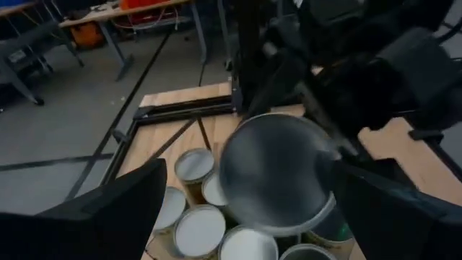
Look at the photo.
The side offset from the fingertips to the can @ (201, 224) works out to 5.0 centimeters to the left.
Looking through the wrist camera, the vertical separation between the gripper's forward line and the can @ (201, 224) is 15.4 centimeters down.
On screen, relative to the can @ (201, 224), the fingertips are higher.
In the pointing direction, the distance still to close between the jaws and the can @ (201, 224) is 13.9 centimeters.
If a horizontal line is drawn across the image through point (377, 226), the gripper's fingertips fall above it.
